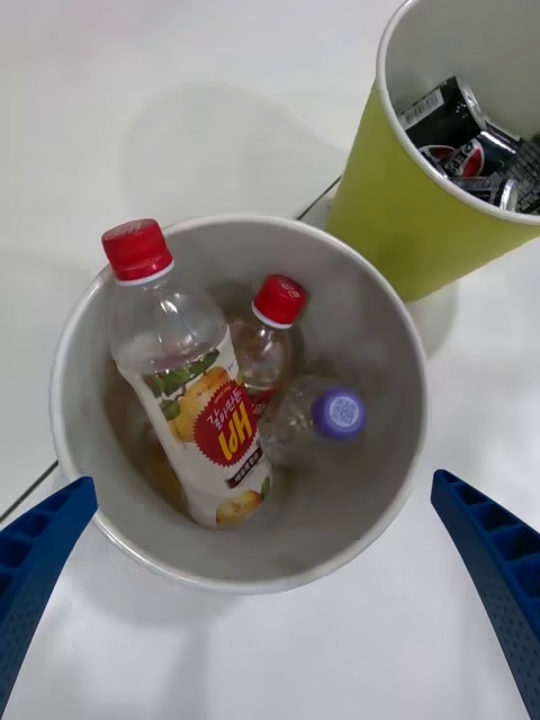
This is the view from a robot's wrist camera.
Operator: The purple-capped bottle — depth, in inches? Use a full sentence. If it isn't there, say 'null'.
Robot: From the viewpoint of this photo, the purple-capped bottle is 10.7 inches away.
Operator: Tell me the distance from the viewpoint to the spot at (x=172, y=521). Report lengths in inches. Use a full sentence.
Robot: The distance from the camera to the spot at (x=172, y=521) is 11.4 inches.
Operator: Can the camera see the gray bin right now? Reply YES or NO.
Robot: YES
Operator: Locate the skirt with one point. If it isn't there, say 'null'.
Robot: null
